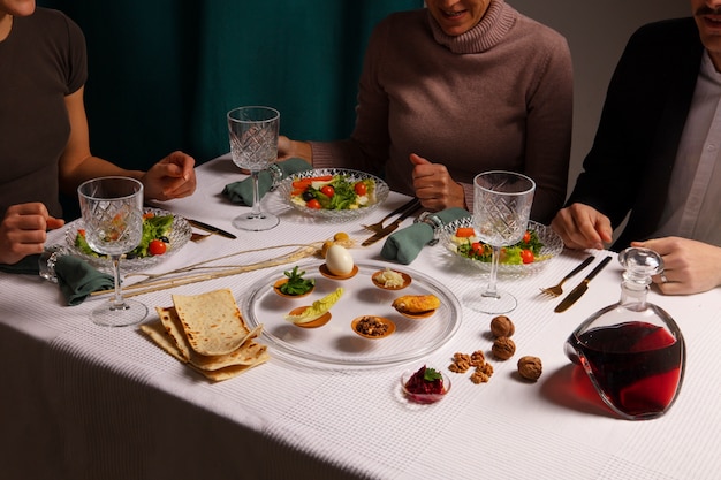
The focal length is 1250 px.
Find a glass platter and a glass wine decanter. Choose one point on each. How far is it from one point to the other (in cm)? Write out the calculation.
Glass platter: at (351, 307), depth ≈ 171.4 cm
Glass wine decanter: at (632, 344), depth ≈ 150.4 cm
Difference across the image ≈ 34.2 cm
Depth difference = 171.4 − 150.4 = 21.0 cm
Distance = √(difference across the image² + depth difference²) = √(34.2² + 21.0²) = 40.1 cm
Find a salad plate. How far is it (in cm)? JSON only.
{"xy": [503, 266], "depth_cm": 181.3}
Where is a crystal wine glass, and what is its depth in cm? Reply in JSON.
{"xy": [114, 237], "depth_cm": 165.4}
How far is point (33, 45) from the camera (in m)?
2.169
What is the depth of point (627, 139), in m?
2.203
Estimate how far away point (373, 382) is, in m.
1.546
